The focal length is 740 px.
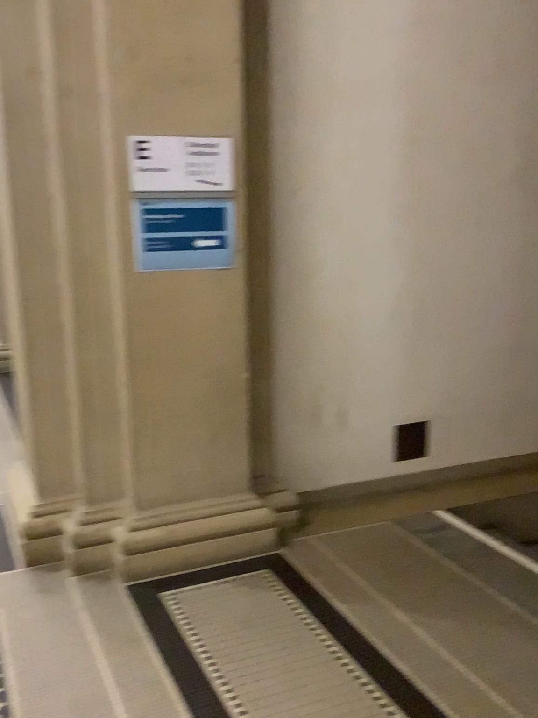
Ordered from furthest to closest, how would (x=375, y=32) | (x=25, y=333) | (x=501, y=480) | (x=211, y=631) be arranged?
(x=501, y=480) > (x=375, y=32) > (x=25, y=333) > (x=211, y=631)

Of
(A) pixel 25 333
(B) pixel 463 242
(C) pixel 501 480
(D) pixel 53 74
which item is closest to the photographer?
(D) pixel 53 74

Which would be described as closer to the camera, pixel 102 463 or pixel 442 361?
pixel 102 463

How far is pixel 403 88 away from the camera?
12.1 ft

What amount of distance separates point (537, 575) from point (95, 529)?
6.25 feet

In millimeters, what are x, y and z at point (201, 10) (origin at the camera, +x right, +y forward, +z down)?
(-264, 2930, -1341)

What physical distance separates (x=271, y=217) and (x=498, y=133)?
1.38 meters

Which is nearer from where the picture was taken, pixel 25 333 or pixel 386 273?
pixel 25 333

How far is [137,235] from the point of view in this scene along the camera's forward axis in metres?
2.98

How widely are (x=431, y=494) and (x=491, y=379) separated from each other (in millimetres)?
739

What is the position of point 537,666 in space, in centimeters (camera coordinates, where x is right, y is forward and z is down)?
(91, 250, 104)

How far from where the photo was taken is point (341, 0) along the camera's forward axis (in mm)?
3472

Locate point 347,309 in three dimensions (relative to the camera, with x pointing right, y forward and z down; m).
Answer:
(0.40, 3.78, -0.25)

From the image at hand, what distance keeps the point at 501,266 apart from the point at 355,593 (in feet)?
6.73

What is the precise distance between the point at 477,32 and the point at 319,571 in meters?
2.75

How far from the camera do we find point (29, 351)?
3.25 m

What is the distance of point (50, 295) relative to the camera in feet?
10.5

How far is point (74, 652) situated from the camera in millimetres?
2603

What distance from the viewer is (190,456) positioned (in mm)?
3256

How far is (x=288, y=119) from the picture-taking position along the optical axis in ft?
11.4

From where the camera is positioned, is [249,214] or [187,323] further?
[249,214]

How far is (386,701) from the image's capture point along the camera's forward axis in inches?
91.6

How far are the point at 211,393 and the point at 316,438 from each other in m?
0.81
